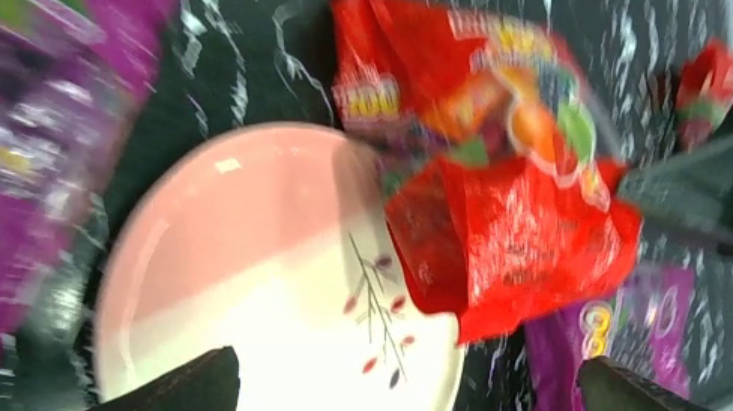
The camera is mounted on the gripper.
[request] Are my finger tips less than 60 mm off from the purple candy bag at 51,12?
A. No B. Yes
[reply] A.
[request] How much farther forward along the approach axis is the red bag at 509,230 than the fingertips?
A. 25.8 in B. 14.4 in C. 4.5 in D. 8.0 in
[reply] C.
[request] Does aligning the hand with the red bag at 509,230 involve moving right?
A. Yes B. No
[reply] A.
